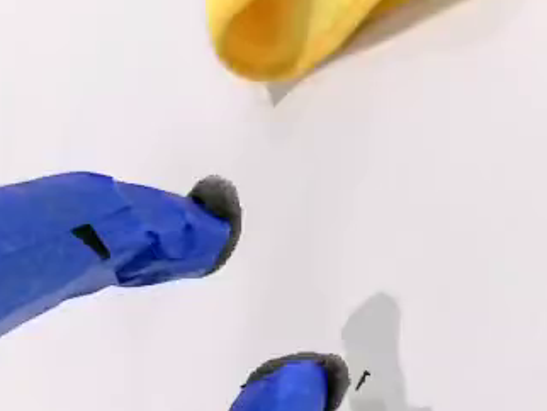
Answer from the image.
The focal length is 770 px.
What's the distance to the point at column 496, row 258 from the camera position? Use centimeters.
about 15.8 centimeters

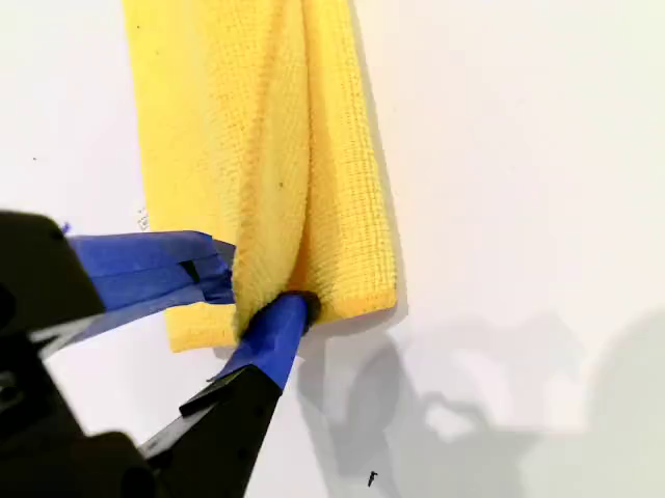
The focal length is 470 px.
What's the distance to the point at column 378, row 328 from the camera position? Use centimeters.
about 15.5 centimeters

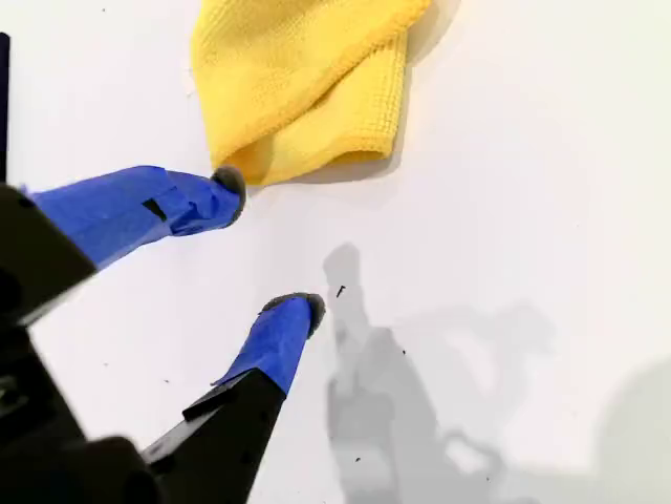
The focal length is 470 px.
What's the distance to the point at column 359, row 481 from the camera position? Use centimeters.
about 17.8 centimeters

